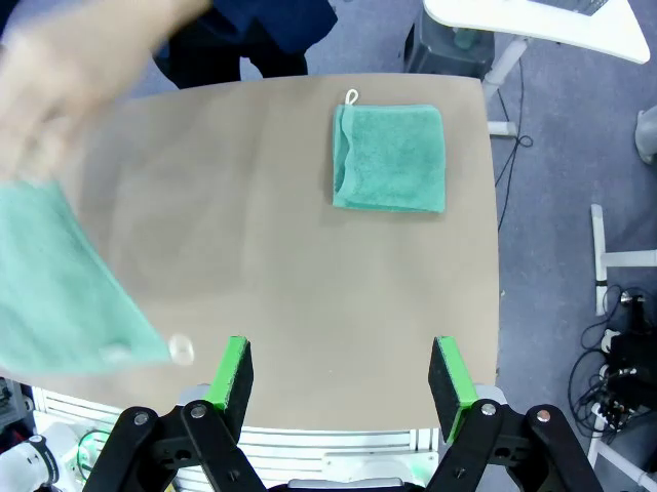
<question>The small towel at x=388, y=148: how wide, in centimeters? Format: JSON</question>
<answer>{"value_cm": 17.4}</answer>
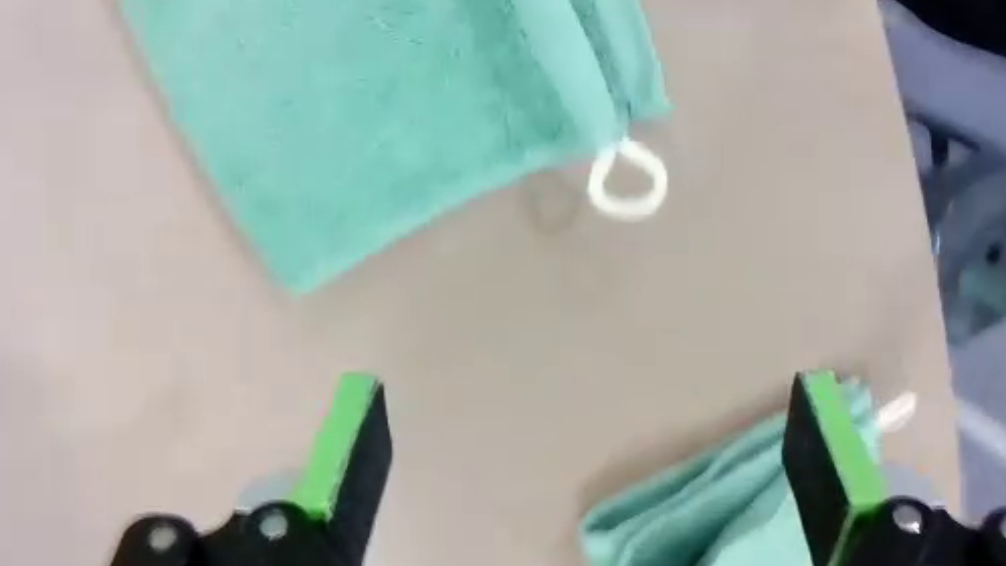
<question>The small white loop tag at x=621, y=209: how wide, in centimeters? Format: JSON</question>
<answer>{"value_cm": 3.4}</answer>
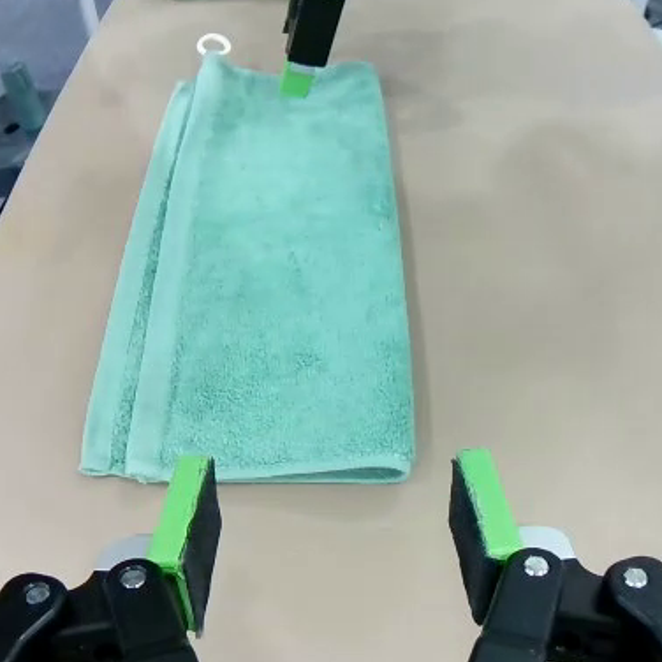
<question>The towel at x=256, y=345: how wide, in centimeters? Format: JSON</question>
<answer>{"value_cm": 18.3}</answer>
